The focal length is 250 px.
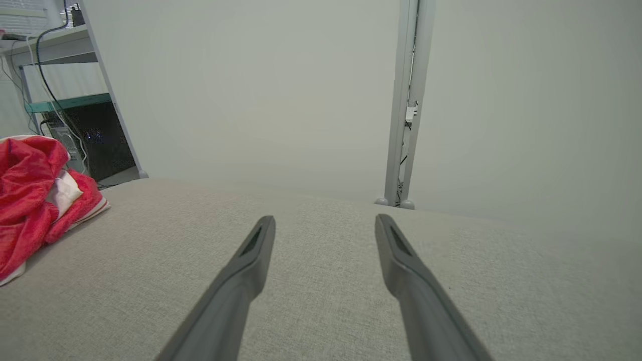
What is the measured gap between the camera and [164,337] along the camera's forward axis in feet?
0.691

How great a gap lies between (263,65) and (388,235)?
0.706 meters

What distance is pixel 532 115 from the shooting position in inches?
20.46

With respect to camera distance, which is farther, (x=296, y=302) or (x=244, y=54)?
(x=244, y=54)

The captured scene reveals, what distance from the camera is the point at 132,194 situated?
1.632 ft

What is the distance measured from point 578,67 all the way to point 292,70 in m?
0.613

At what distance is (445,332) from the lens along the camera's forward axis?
0.061m

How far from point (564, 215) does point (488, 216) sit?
161 mm

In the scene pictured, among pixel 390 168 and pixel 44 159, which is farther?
pixel 390 168

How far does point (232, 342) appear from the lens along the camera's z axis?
0.212ft

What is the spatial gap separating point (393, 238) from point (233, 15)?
77.1 centimetres

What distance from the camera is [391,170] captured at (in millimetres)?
680

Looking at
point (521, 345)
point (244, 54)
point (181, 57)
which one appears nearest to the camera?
point (521, 345)

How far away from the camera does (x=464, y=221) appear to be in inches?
15.02

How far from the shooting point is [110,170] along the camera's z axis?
149.0cm

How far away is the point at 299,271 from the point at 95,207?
1.234 feet

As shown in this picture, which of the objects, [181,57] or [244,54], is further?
[181,57]

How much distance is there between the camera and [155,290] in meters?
0.255

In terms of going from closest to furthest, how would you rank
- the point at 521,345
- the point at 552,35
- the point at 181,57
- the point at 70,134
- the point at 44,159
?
the point at 521,345, the point at 44,159, the point at 552,35, the point at 181,57, the point at 70,134

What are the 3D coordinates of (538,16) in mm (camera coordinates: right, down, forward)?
(418, -351, 450)

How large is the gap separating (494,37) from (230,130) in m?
0.712

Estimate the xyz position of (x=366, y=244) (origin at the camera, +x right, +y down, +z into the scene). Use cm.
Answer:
(5.8, 5.7, 31.6)

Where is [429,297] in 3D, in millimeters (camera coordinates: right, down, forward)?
(31, 28, 70)
